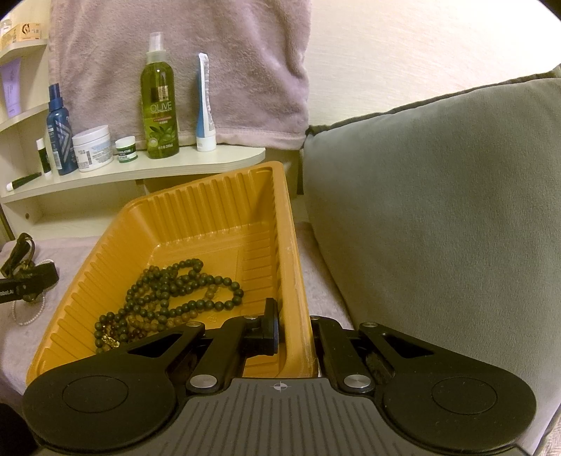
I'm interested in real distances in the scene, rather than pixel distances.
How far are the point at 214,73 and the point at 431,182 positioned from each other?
300 millimetres

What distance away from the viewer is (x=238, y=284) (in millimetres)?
229

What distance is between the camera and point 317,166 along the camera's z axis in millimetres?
291

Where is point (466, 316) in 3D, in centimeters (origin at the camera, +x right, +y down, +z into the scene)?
(12.3, 4.8, 13.6)

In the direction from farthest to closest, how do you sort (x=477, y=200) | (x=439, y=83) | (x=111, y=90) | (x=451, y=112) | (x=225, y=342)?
(x=439, y=83) > (x=111, y=90) > (x=451, y=112) > (x=477, y=200) > (x=225, y=342)

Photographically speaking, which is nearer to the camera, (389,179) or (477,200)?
(477,200)

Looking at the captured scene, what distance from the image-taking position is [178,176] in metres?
0.317

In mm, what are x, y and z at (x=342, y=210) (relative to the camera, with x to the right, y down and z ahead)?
(59, -30, 240)

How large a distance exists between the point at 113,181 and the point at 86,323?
20.6 cm

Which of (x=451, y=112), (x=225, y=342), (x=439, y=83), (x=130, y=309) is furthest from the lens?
(x=439, y=83)

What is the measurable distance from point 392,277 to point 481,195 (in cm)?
9.1

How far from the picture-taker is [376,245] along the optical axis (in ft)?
0.665

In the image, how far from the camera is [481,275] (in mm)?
130

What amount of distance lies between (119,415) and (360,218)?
0.706ft

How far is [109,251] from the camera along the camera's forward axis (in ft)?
0.782

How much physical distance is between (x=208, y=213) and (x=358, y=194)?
0.179 m

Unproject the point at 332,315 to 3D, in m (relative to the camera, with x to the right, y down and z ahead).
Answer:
(0.049, 0.068, 0.235)

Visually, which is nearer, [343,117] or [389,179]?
[389,179]

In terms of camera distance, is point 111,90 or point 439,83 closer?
point 111,90

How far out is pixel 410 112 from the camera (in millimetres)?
204

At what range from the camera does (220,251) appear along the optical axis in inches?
11.18

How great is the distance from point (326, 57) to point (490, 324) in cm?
40.1

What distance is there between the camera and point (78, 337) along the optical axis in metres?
0.150
